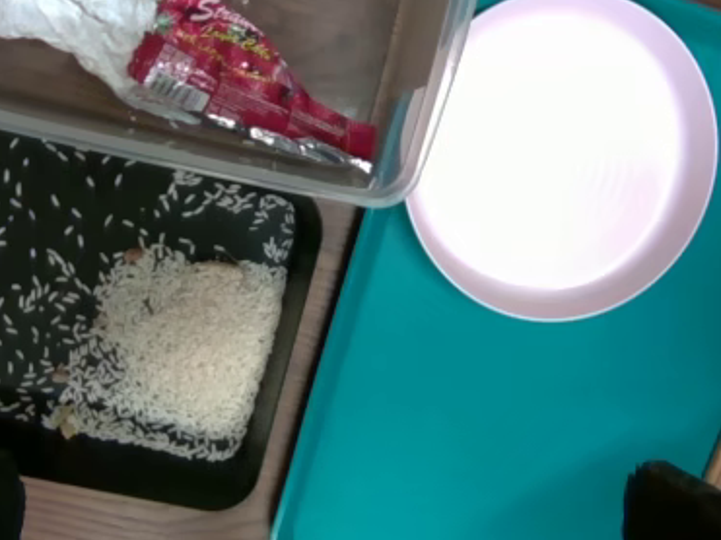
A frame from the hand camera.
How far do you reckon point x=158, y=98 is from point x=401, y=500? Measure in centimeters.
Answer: 28.1
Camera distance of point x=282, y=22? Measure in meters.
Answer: 0.342
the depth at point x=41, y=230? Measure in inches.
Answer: 13.4
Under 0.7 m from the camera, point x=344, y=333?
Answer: yes
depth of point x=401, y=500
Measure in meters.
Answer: 0.404
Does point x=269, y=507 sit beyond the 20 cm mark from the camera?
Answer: yes
